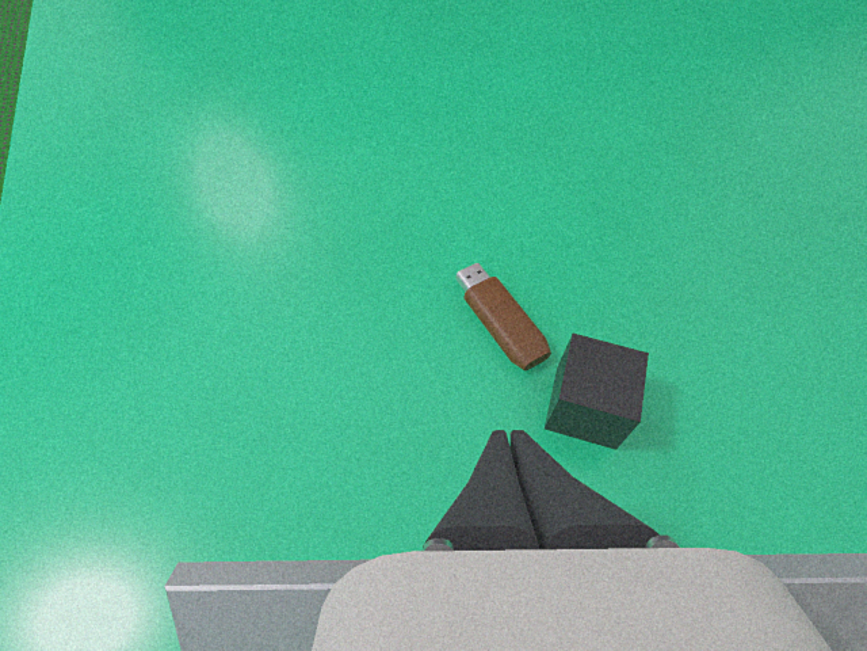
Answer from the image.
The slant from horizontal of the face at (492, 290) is 1 deg.
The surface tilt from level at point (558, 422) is 90 deg.
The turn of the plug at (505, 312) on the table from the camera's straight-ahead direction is 33 deg.
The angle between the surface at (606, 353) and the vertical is 90 deg.
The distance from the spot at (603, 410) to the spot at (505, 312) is 6.0 centimeters.
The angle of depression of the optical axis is 58 deg.
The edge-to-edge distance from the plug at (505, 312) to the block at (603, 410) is 0.5 centimeters.
